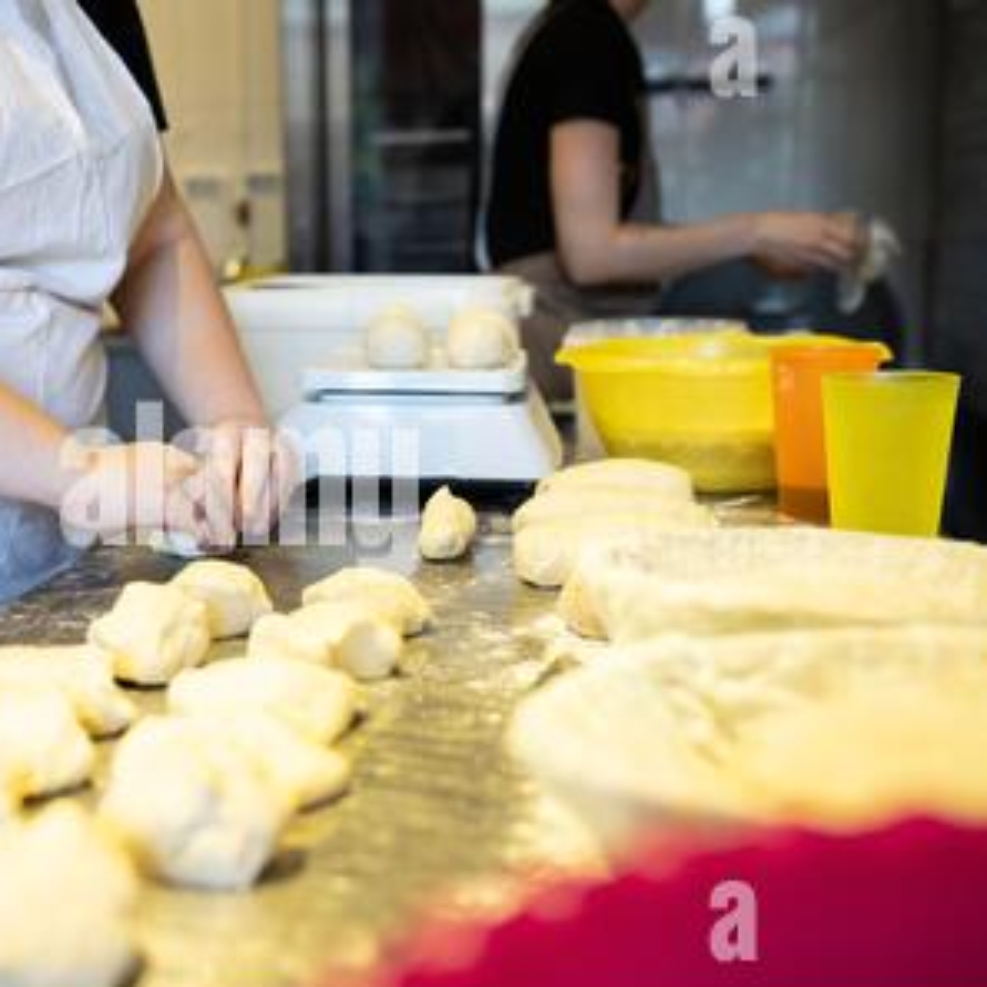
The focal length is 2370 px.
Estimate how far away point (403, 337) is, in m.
1.97
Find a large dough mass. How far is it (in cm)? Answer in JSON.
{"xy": [41, 912], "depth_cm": 109.1}
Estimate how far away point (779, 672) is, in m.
1.20
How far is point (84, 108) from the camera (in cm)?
184.0
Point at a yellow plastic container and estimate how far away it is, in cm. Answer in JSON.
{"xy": [689, 403], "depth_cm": 191.5}
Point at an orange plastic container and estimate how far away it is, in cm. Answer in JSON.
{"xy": [809, 420], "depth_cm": 181.6}
